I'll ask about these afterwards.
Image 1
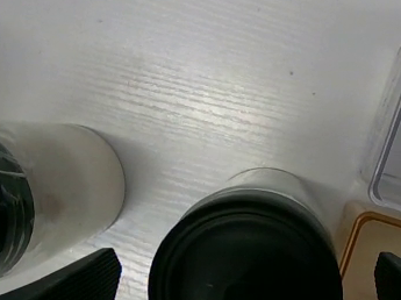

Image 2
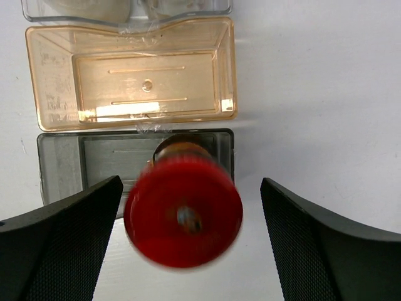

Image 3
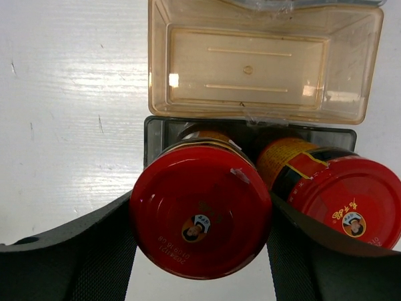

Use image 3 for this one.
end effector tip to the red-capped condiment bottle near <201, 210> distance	4 centimetres
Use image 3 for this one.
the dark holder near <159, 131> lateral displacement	left by 3 centimetres
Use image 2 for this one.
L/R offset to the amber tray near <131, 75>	left by 7 centimetres
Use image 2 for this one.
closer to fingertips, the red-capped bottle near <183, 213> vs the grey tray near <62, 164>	the red-capped bottle
